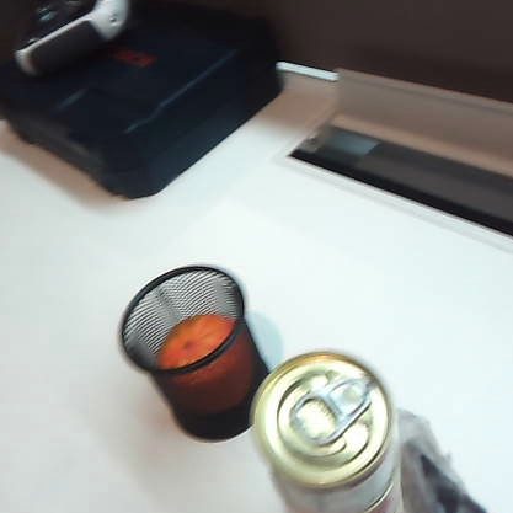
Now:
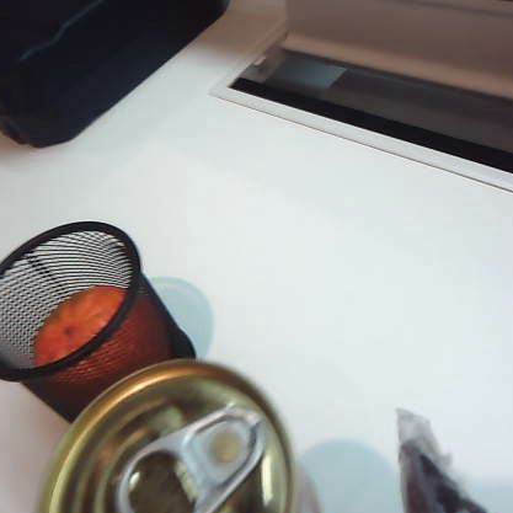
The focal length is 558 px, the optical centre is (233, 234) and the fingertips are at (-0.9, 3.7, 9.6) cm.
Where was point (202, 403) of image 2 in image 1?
[336, 373]
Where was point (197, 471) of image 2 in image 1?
[337, 406]
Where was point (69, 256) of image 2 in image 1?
[188, 290]
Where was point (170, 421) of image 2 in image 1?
[318, 382]
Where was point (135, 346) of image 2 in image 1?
[237, 359]
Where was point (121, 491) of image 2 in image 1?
[295, 415]
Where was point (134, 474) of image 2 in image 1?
[301, 407]
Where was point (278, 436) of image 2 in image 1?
[381, 390]
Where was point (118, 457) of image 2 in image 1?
[288, 399]
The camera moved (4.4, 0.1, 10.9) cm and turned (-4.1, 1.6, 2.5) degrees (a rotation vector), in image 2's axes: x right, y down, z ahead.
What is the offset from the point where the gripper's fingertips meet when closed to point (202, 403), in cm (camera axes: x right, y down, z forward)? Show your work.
Same point in image 1: (336, 373)
Lens distortion: small
Corrected for the turn = (336, 373) rotated by (4.1, -1.6, -2.5) degrees = (324, 327)
Disparity in x = 324 - 202 = 122 px
Pixels from centre = 324 - 233 = 91 px
Depth = (focal length * move right - pixels from centre * move ahead) / disparity = (558 * 4.4 - 91 * 10.9) / 122 = (2455.2 - 991.9) / 122 = 1463.3 / 122 = 12.0 cm
Right of the camera = (x - centre x) * depth / focal length = (202 - 233) * 12.0 / 558 = -0.7 cm
Down from the camera = (y - centre y) * depth / focal length = (403 - 234) * 12.0 / 558 = 3.6 cm
Offset = (right, down, depth) - fingertips = (-0.7, 3.6, 12.0) - (-0.9, 3.7, 9.6) = (0.2, -0.1, 2.4) cm
Between the fingers? no
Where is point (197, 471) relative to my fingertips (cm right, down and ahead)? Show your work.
Same point in image 1: (337, 406)
Lens distortion: small
Corrected for the turn = (337, 406) rotated by (4.1, -1.6, -2.5) degrees = (326, 358)
Disparity in x = 326 - 197 = 129 px
Pixels from centre = 326 - 233 = 93 px
Depth = (focal length * move right - pixels from centre * move ahead) / disparity = (558 * 4.4 - 93 * 10.9) / 129 = (2455.2 - 1013.7) / 129 = 1441.5 / 129 = 11.2 cm
Right of the camera = (x - centre x) * depth / focal length = (197 - 233) * 11.2 / 558 = -0.7 cm
Down from the camera = (y - centre y) * depth / focal length = (471 - 234) * 11.2 / 558 = 4.8 cm
Offset = (right, down, depth) - fingertips = (-0.7, 4.8, 11.2) - (-0.9, 3.7, 9.6) = (0.2, 1.1, 1.6) cm
Between the fingers? maybe
